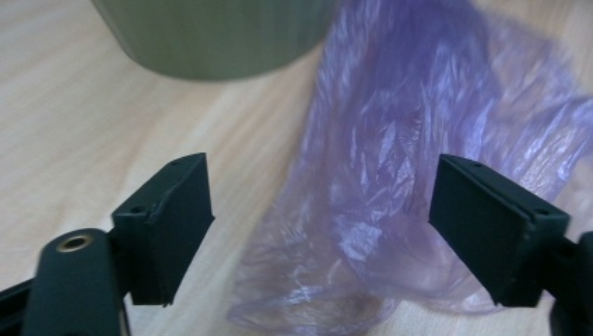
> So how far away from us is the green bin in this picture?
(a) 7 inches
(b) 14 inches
(a) 7 inches
